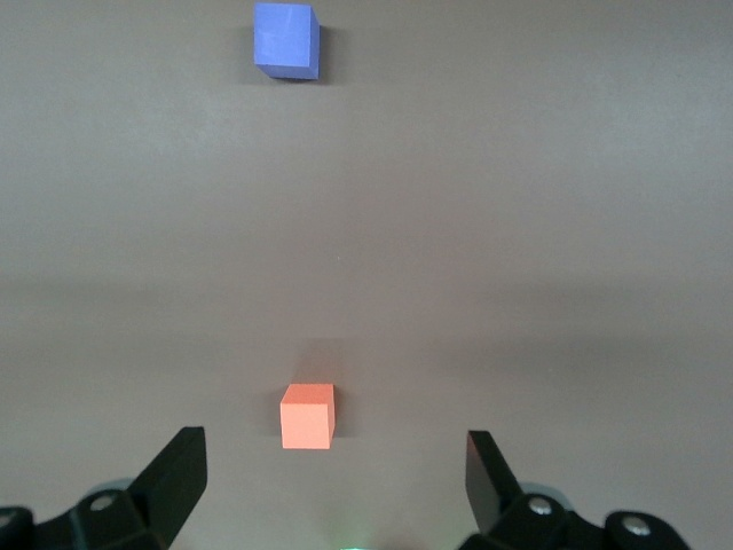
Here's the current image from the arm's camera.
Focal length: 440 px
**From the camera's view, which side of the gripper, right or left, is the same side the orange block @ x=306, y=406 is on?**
left

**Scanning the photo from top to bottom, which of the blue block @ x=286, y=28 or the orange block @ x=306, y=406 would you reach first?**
the blue block

